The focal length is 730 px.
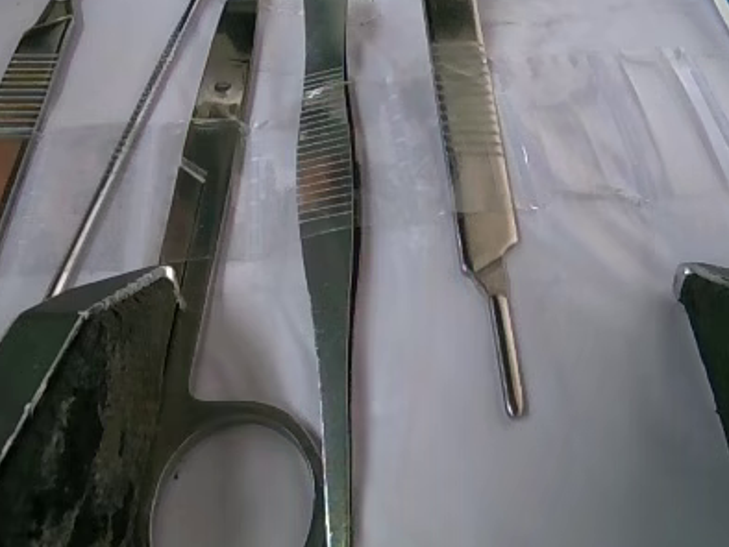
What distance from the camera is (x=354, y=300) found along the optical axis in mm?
106

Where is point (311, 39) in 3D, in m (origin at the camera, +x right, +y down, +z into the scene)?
(-0.010, -0.046, 0.141)

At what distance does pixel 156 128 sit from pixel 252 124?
0.018m

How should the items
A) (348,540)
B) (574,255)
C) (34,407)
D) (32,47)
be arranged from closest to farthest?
(34,407)
(348,540)
(574,255)
(32,47)

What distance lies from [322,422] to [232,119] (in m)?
0.062

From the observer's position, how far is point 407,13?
0.468 feet

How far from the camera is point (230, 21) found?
14.7cm

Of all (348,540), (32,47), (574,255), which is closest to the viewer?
(348,540)

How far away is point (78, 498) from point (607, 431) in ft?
0.209

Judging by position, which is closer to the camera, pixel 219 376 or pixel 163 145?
pixel 219 376

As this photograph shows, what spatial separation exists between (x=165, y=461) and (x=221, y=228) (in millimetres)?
39

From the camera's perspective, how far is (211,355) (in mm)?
104

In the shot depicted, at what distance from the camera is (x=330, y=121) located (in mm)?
126

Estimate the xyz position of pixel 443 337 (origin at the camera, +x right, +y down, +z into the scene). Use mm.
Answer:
(11, 9, 103)

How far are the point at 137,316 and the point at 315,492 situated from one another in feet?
0.101

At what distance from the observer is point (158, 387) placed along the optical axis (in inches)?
3.61

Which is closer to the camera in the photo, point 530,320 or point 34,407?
point 34,407

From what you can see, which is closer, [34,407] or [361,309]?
[34,407]

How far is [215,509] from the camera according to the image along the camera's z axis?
0.302 ft

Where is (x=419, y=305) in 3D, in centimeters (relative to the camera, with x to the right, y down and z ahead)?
(0.8, 0.5, 10.6)

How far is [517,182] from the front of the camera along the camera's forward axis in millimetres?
117

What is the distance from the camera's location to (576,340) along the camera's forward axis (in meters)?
0.102

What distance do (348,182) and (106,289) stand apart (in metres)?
0.047
